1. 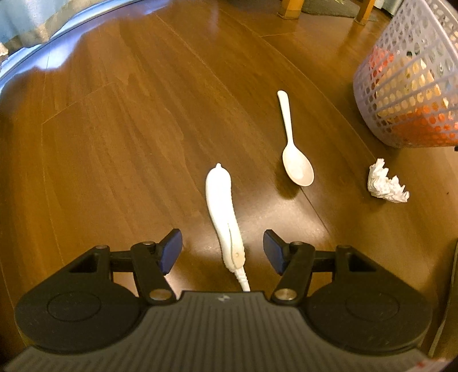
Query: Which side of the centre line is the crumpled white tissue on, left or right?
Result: right
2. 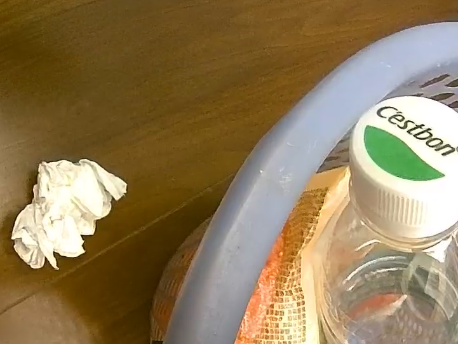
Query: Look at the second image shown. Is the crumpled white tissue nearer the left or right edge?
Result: left
